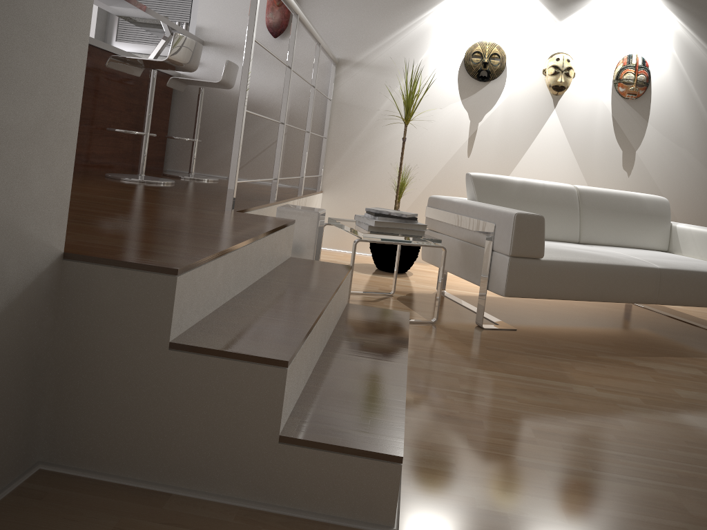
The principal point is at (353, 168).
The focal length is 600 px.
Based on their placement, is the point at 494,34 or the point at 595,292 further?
the point at 494,34

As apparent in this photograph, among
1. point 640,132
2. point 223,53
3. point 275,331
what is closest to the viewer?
point 275,331

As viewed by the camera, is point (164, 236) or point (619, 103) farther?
point (619, 103)

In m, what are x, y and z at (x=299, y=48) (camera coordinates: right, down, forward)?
(-0.43, -0.94, 4.76)

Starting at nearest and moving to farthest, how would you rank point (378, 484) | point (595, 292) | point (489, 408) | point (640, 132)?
point (378, 484), point (489, 408), point (595, 292), point (640, 132)

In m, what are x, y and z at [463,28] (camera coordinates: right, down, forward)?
(0.84, -1.07, 4.63)

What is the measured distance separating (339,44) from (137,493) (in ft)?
12.8

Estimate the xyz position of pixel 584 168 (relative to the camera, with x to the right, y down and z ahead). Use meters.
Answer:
(1.73, 0.00, 4.54)

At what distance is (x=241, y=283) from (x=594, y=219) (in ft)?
8.50

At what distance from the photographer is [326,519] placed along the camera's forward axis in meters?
1.20

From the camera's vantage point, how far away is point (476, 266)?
9.79ft

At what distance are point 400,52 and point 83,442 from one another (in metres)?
3.84

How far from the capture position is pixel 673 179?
4.47m

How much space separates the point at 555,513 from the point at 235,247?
0.99 meters

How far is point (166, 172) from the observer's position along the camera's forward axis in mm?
4642

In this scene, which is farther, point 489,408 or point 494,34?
point 494,34

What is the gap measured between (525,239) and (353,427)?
5.47 ft

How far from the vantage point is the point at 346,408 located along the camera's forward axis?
4.55ft

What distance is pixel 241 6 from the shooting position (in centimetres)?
481

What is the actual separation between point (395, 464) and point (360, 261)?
126 inches

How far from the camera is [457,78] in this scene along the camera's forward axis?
4636 mm

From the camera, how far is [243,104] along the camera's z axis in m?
2.46

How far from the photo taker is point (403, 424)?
1337mm
